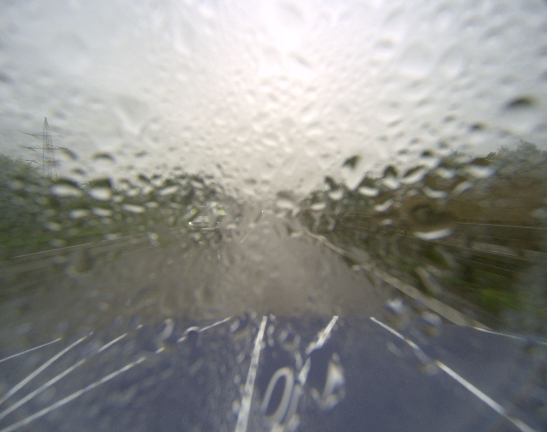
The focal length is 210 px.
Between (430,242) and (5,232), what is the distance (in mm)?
23528

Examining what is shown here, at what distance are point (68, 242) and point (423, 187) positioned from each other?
174 ft

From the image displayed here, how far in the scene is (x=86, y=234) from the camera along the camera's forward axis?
54.2 feet

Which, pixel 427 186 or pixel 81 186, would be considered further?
pixel 427 186

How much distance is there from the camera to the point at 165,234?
15.4 meters

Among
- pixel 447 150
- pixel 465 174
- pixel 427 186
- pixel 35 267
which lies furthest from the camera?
pixel 427 186

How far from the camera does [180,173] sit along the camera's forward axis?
181ft

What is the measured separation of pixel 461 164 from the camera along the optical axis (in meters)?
35.2

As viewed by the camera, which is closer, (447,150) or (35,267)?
(35,267)

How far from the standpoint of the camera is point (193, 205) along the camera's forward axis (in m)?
54.5

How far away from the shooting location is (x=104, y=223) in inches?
810

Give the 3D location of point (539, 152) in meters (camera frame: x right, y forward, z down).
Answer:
(33.98, 28.16, -8.23)

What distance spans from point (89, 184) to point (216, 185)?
53.0 meters

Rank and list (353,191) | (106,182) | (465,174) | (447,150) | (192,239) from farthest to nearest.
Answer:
1. (353,191)
2. (447,150)
3. (465,174)
4. (106,182)
5. (192,239)

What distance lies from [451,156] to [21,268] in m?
52.6

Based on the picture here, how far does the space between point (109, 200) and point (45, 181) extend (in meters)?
6.32

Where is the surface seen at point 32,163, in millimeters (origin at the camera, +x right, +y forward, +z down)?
(-19703, 16162, -4301)

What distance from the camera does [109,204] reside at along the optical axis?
24.8m

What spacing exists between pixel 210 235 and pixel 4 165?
15.8 m

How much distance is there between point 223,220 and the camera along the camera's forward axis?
1225 centimetres

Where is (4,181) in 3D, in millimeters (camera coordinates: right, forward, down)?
(-18028, 13169, -2291)

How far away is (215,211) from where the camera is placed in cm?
1366

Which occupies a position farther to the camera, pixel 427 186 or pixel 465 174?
pixel 427 186
